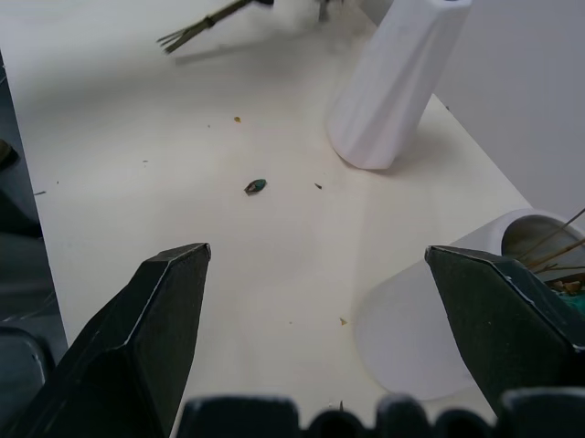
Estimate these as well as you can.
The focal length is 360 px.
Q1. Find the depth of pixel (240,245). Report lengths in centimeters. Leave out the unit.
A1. 27.8

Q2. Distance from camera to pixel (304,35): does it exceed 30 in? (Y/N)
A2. N

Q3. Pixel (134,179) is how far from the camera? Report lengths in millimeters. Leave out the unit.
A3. 285

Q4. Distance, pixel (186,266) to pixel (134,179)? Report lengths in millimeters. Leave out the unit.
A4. 229

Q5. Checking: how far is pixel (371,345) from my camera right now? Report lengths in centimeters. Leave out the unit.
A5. 23.7

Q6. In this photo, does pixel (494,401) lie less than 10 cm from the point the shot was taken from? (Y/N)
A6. Y

